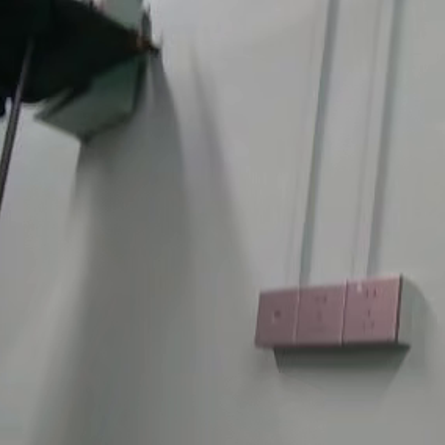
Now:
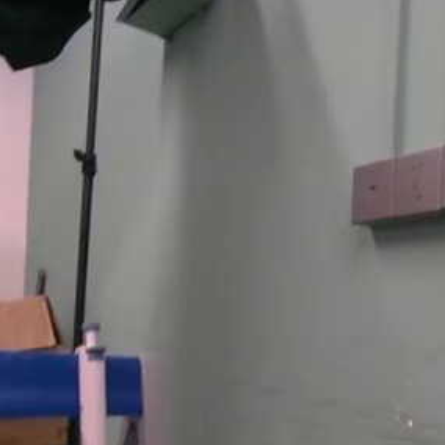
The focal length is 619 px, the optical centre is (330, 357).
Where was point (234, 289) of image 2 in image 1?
[130, 397]
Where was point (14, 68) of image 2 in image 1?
out of view
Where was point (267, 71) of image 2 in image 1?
[181, 188]
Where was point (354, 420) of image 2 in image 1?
out of view
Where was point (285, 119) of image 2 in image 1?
[196, 236]
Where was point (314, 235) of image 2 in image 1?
[217, 352]
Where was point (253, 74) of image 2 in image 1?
[167, 188]
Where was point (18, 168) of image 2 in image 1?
out of view
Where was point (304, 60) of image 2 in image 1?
[219, 183]
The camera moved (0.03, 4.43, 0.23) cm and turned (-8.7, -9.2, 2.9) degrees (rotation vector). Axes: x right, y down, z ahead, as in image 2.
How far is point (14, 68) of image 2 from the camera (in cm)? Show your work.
In image 1: out of view, so can't triangulate
Depth by eye ≈ 119.4 cm
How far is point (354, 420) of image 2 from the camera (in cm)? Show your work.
In image 1: out of view, so can't triangulate
Depth by eye ≈ 97.0 cm
